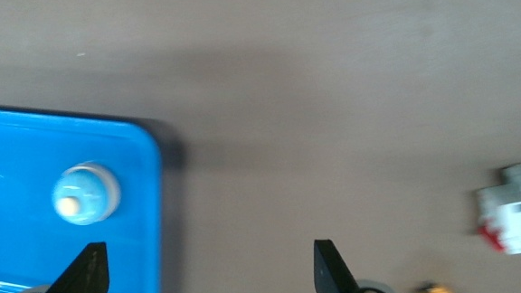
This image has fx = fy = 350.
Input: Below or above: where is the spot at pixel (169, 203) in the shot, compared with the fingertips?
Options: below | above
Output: above
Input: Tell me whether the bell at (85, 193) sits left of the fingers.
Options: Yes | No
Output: Yes
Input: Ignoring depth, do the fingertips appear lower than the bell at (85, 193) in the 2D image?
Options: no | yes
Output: yes
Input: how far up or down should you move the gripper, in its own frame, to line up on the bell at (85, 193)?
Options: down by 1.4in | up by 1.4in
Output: down by 1.4in
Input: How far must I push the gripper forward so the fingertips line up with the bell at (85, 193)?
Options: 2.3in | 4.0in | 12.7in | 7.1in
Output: 7.1in
